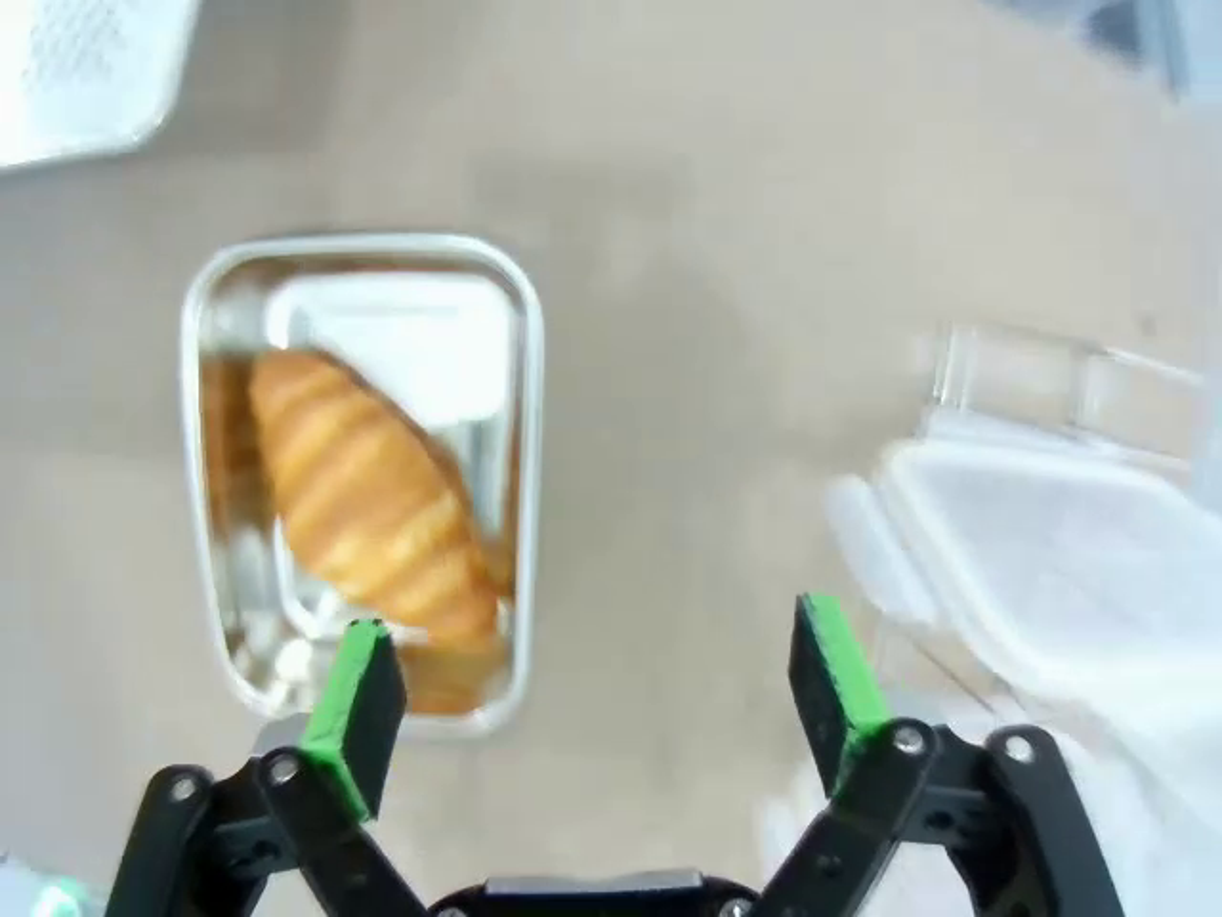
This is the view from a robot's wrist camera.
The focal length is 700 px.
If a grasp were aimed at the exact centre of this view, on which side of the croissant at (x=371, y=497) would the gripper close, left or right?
right
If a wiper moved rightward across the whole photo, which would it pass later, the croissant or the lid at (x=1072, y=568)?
the lid
